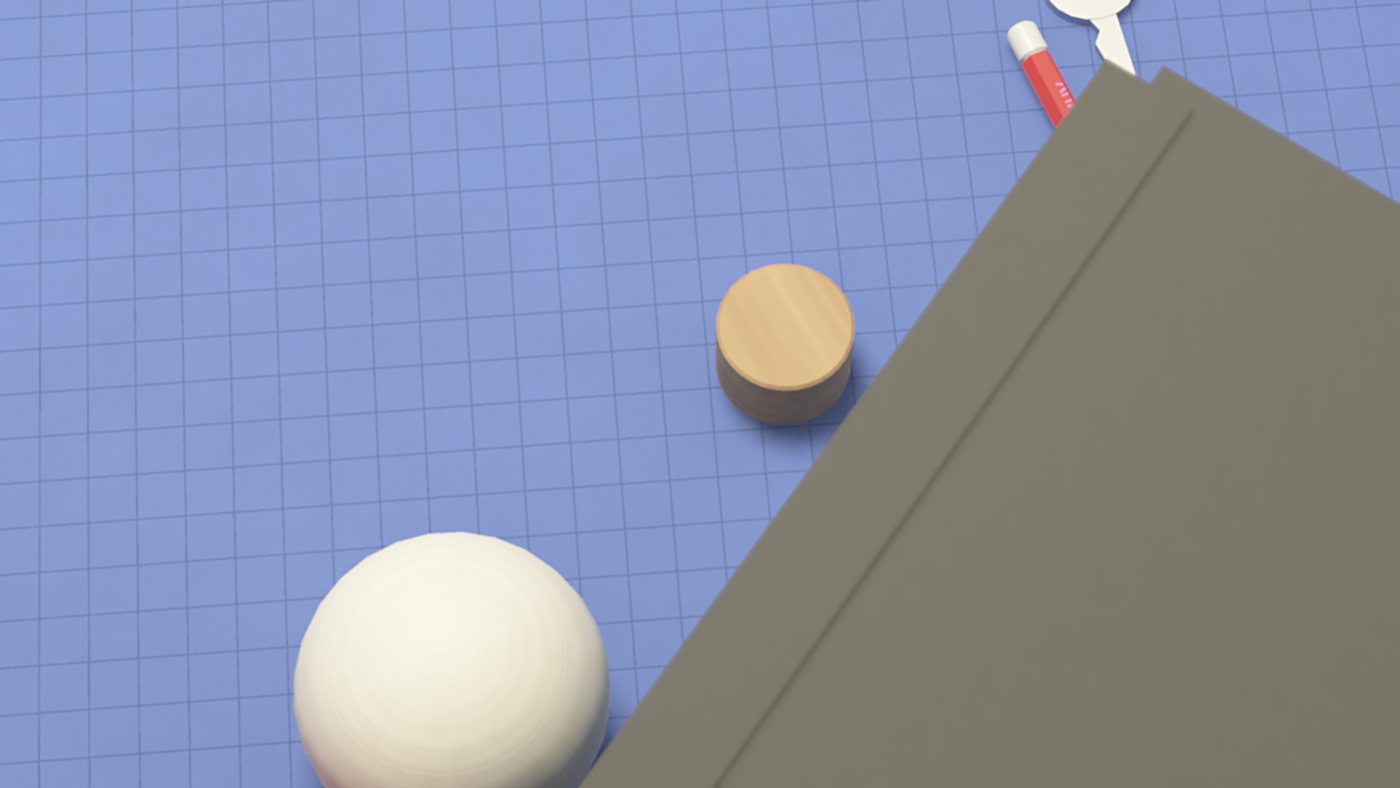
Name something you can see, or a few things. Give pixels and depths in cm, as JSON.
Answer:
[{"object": "cylinder", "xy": [784, 343], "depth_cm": 69.7}]

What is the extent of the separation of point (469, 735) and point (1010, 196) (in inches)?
10.60

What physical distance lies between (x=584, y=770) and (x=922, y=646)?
293 millimetres

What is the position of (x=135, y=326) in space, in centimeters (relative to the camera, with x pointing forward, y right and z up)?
(72.2, -13.2, 1.6)

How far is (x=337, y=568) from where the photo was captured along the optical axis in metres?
0.699

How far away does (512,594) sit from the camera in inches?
24.88

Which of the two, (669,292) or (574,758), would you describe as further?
(669,292)

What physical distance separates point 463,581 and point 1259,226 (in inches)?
11.08

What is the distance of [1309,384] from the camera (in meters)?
0.374

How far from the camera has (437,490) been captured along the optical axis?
2.317ft

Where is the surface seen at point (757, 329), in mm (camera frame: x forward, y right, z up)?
(698, 13, 15)

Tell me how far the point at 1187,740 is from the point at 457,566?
0.297 metres

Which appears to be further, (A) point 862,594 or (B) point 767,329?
(B) point 767,329

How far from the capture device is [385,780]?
24.64 inches

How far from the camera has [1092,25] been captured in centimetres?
75.1

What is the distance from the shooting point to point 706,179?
737mm

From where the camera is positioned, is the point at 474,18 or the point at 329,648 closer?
the point at 329,648

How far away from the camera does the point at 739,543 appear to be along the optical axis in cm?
70.2
